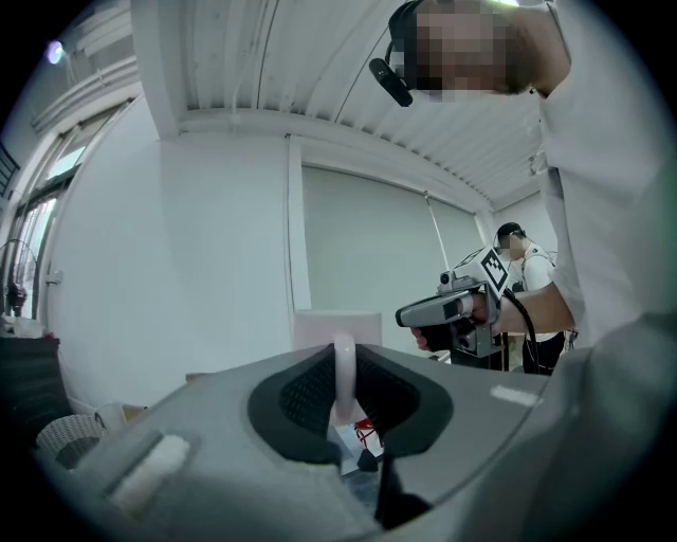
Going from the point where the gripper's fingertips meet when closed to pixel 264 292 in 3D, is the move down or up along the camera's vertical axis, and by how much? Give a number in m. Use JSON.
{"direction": "down", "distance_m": 0.075}

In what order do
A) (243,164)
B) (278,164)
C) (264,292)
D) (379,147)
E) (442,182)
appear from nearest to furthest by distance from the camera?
1. (264,292)
2. (243,164)
3. (278,164)
4. (379,147)
5. (442,182)

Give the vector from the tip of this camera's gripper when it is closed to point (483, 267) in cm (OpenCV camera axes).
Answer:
(19.5, -5.6, 7.1)

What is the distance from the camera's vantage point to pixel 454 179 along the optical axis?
6.862 feet

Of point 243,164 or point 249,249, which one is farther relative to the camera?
point 243,164

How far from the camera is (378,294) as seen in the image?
1.320 meters

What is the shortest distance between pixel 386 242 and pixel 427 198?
1.259m

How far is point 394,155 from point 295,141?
3.669ft

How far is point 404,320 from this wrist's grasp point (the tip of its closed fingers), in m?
0.109

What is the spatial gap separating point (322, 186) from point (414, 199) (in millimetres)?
1256

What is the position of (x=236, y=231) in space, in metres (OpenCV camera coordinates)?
(-0.612, -0.225, 0.835)

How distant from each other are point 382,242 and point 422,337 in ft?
4.405

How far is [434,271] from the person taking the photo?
169.4cm

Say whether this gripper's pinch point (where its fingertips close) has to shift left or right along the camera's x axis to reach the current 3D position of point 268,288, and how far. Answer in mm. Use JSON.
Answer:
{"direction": "left", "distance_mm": 406}

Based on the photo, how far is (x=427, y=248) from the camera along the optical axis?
1745 mm

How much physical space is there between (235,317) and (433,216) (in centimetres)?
242.9

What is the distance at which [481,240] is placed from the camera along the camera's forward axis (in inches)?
102.68

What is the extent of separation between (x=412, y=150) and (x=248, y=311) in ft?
7.989

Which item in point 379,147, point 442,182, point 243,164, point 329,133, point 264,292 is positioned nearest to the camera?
point 264,292

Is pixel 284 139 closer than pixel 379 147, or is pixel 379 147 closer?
pixel 284 139

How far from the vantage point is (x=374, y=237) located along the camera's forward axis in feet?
4.788

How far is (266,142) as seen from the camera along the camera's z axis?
107.1 cm

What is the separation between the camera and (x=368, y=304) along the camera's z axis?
1264 mm

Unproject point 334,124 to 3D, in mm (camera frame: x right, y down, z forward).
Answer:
(-52, -1446, 1268)

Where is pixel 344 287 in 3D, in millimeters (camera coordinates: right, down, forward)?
(33, 139, 1220)

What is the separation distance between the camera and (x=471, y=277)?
193 mm

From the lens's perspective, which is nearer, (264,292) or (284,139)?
(264,292)
